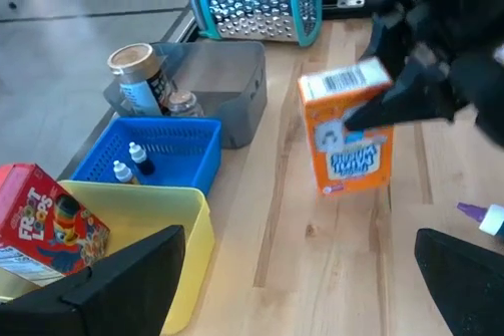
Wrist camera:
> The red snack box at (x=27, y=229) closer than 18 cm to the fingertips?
no
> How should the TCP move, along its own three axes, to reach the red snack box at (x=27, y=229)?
left 21.3 cm; down 7.1 cm; forward 13.9 cm
